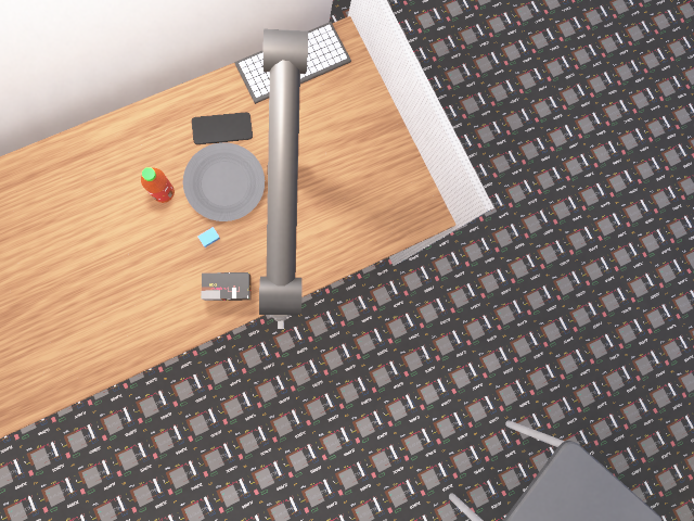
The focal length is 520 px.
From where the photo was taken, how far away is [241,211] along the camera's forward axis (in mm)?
1361

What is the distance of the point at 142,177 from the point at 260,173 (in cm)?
30.5

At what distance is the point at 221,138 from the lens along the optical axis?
1.390 metres

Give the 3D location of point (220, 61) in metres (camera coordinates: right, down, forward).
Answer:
(-0.408, -0.640, 1.644)

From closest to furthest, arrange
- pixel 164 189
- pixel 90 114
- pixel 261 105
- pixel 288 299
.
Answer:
1. pixel 288 299
2. pixel 164 189
3. pixel 261 105
4. pixel 90 114

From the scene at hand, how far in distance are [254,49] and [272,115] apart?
1.012m

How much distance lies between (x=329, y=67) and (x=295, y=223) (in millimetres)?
794

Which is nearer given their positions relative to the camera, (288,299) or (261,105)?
(288,299)

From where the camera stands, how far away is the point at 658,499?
7.404 feet

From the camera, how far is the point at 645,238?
95.17 inches

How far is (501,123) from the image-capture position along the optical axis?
2.405 meters

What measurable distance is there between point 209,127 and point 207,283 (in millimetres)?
437

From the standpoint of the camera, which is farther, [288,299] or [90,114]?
[90,114]

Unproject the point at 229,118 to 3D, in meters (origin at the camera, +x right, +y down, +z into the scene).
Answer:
(-0.324, -0.387, 1.400)

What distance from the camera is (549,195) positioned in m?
2.385

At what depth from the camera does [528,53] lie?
247.3cm

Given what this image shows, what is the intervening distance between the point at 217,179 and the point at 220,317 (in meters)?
0.369

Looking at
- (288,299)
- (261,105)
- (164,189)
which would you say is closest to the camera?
(288,299)

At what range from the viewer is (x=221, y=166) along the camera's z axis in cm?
138.4

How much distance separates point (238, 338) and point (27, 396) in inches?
36.99

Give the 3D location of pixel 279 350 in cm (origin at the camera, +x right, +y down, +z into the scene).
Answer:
(-28.4, 37.0, 213.2)

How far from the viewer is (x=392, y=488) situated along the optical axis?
2.116 meters
